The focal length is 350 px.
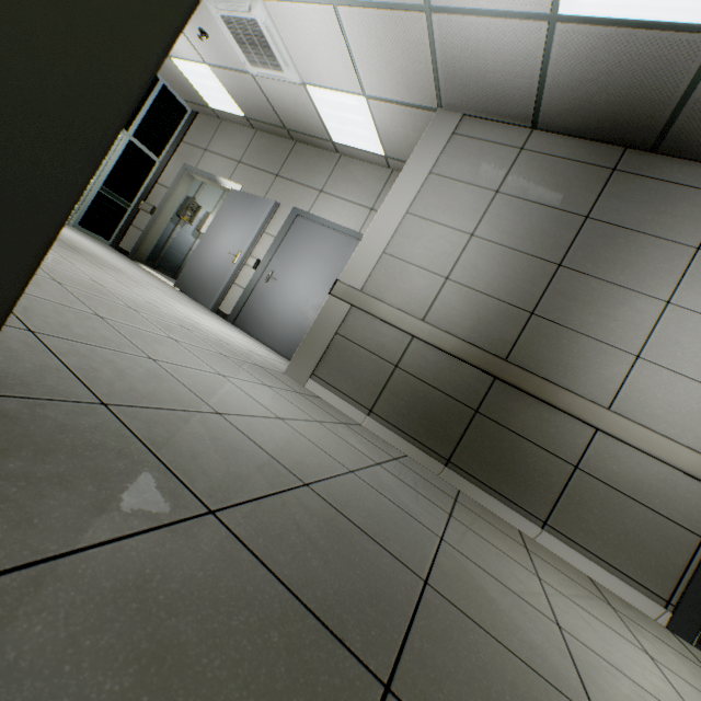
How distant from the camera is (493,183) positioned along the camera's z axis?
3422 mm

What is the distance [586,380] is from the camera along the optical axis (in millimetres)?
2795

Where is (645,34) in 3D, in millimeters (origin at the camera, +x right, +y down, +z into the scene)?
(1931, -2067, 2293)

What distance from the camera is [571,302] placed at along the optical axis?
2955mm

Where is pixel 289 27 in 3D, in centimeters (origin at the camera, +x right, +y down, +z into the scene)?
(-67, -354, 385)

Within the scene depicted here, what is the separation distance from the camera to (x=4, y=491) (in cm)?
59

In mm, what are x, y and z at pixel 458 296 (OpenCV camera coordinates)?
(1014, -509, 3293)

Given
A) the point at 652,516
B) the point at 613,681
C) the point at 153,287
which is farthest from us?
the point at 153,287

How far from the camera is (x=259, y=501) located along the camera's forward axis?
3.29 feet

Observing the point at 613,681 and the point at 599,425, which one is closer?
the point at 613,681

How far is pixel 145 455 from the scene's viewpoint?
2.98 feet

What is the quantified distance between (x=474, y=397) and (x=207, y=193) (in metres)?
8.01

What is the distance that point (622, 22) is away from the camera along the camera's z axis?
2.31 metres

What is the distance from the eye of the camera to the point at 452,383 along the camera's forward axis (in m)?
3.13

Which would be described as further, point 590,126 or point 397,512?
point 590,126

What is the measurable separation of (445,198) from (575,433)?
2.47 m

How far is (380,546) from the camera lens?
116cm

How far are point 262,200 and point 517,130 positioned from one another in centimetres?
384

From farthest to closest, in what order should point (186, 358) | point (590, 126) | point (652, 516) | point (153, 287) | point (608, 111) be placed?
point (153, 287), point (590, 126), point (608, 111), point (652, 516), point (186, 358)

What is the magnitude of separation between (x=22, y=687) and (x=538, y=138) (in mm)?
4399

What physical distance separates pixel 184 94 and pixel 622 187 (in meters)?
7.60

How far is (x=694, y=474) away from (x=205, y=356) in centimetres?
346

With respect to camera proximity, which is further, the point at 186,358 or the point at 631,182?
the point at 631,182
